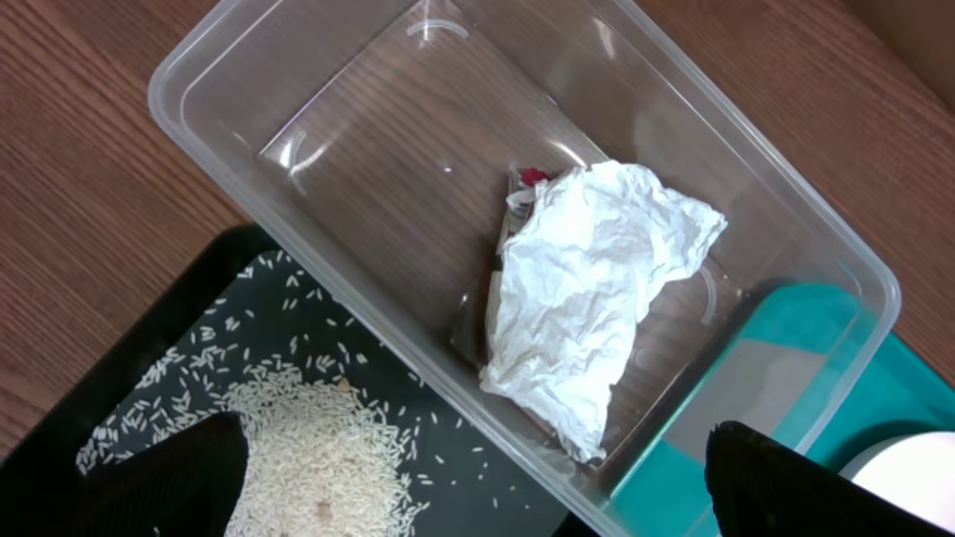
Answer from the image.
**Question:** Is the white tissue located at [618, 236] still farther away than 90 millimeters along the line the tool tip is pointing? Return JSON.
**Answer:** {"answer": true}

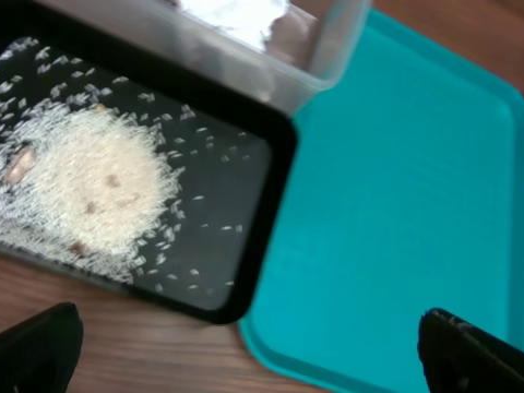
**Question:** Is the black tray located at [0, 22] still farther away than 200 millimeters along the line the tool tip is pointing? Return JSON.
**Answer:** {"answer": true}

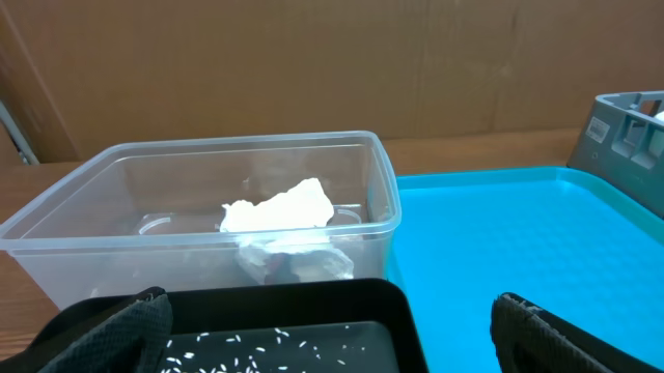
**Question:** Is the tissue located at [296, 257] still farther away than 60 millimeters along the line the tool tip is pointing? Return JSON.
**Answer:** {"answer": true}

